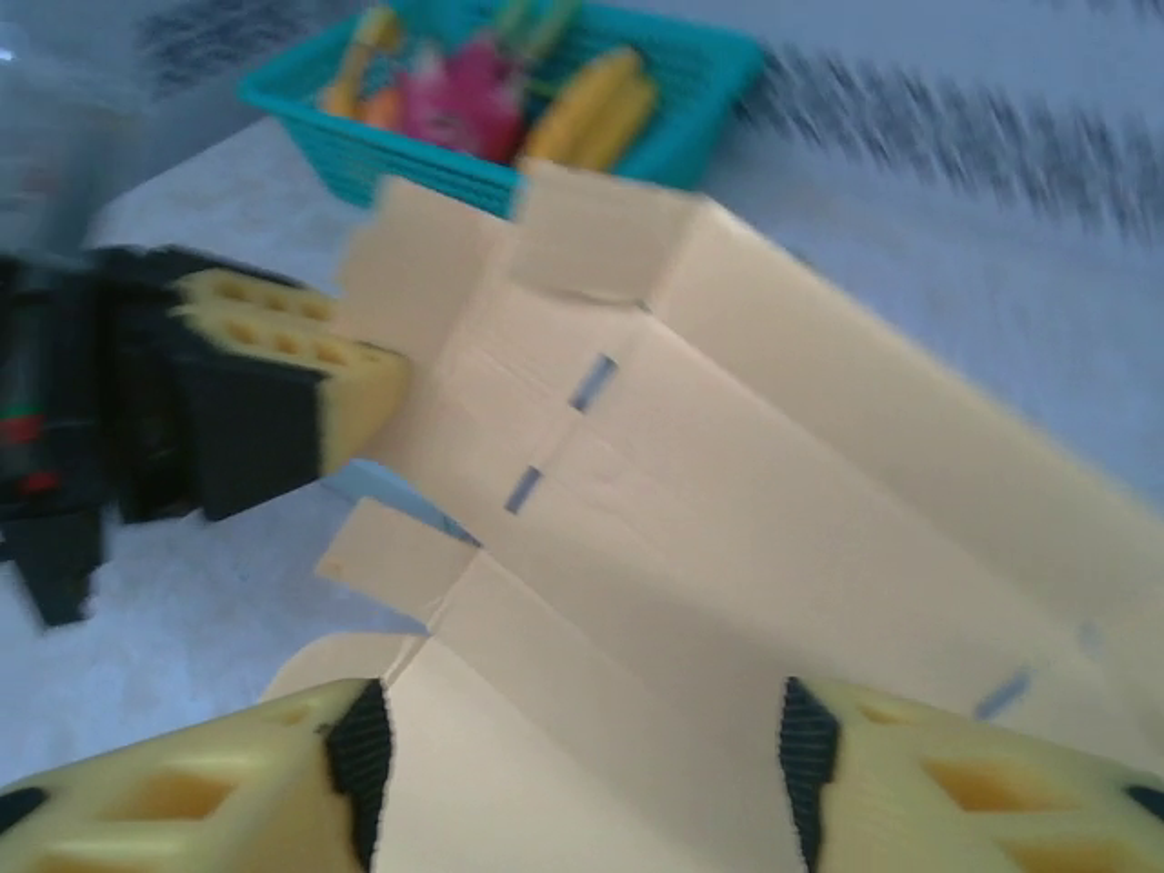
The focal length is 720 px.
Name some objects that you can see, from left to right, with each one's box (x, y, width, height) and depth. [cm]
teal plastic basket: [240, 0, 524, 216]; 59.0 cm
orange carrot: [362, 85, 38, 46]; 60.4 cm
pink dragon fruit: [396, 36, 128, 128]; 54.6 cm
yellow banana: [522, 47, 120, 115]; 57.1 cm
yellow banana: [566, 76, 92, 95]; 58.5 cm

